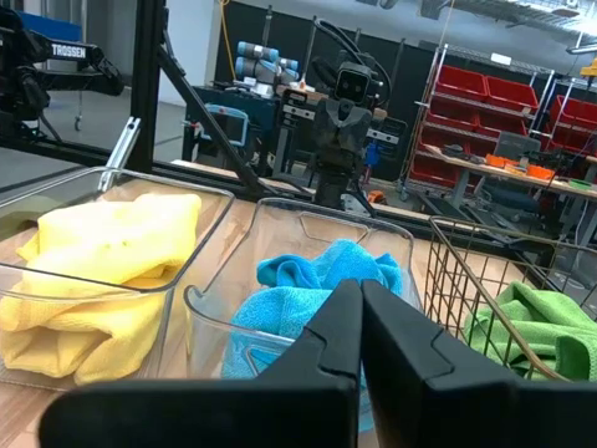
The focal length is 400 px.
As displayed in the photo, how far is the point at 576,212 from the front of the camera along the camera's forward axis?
3215 mm

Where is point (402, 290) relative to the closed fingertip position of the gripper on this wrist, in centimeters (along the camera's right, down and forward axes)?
(8.4, 4.6, 27.7)

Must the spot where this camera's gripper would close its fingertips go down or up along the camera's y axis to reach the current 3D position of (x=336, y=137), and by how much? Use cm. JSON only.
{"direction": "up", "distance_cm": 13.5}

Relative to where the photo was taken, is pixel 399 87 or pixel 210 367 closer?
pixel 210 367

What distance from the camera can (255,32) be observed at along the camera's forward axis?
3.741m

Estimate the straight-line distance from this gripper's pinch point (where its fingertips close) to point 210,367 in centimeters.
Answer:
16.2

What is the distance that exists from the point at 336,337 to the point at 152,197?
378 millimetres

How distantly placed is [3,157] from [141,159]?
2992mm

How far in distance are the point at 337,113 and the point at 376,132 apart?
0.074 metres

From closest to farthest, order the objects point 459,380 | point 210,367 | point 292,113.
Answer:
point 459,380 → point 210,367 → point 292,113

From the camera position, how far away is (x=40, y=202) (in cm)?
39.2

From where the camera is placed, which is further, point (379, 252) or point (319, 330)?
point (379, 252)

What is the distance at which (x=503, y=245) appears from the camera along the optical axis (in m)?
0.735

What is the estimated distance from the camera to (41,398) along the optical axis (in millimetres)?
280

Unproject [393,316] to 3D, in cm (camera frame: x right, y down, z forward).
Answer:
(1.9, 1.9, 8.1)

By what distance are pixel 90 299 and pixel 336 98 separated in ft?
1.434

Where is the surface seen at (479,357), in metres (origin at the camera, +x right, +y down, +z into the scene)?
(0.030, 0.022, 0.064)

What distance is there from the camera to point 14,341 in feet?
0.947

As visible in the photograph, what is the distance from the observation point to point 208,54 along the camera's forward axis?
3853mm

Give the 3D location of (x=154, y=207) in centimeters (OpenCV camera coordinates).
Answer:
(-13.6, -1.6, 39.4)

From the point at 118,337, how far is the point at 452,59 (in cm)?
433.5

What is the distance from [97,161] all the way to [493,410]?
0.826m

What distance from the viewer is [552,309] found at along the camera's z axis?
38.7 centimetres

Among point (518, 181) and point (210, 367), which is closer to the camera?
point (210, 367)

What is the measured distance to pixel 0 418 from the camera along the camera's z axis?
262 millimetres

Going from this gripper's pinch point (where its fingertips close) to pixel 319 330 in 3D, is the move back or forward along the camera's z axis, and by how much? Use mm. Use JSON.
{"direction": "back", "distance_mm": 34}

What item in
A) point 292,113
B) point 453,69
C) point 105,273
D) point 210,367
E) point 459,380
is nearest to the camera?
point 459,380
